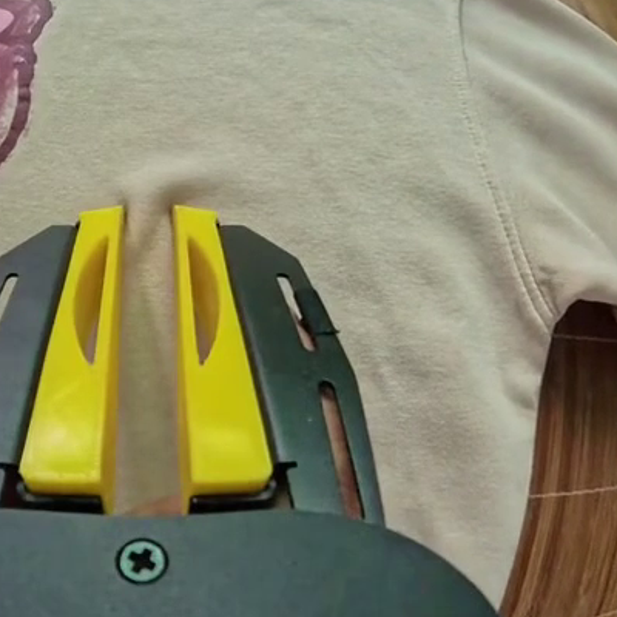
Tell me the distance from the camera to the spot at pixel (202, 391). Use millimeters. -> 75
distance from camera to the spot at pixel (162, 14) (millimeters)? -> 159
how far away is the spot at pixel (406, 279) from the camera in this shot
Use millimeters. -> 154
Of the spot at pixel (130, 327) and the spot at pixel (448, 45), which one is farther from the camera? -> spot at pixel (448, 45)
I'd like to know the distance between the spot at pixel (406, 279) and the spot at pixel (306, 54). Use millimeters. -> 104
